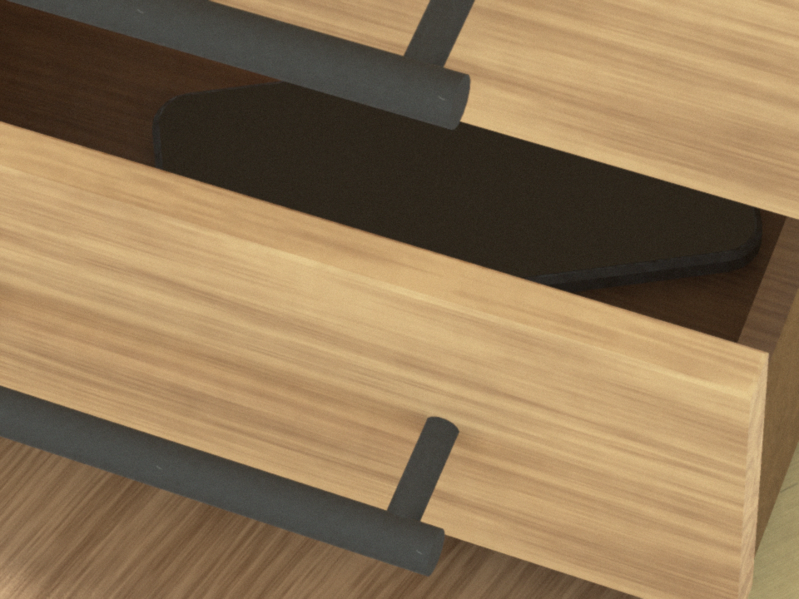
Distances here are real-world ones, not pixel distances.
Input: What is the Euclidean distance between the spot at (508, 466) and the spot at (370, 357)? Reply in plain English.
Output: Straight line: 4.4 centimetres.
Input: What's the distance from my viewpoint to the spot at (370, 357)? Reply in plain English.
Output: Roughly 70.1 centimetres.
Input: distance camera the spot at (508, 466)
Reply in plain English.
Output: 71.9 centimetres from the camera.
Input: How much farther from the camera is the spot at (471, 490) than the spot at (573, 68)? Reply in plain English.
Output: The spot at (471, 490) sits 10.1 centimetres further back.
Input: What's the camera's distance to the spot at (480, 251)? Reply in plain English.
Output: The camera is 79.2 centimetres from the spot at (480, 251).
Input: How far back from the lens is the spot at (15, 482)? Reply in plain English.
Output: Estimated at 79.8 centimetres.
